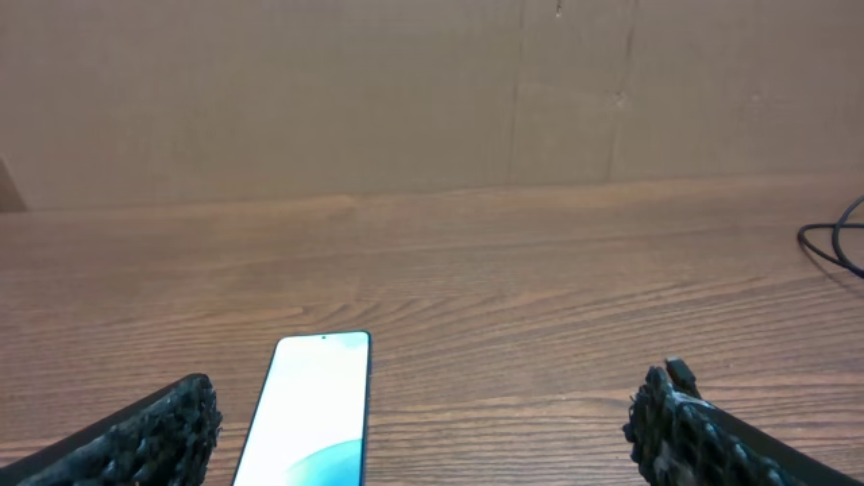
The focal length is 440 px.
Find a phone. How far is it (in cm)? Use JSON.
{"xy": [304, 450], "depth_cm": 26.9}
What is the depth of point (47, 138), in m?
0.561
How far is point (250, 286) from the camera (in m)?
0.433
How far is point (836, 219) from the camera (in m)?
0.523
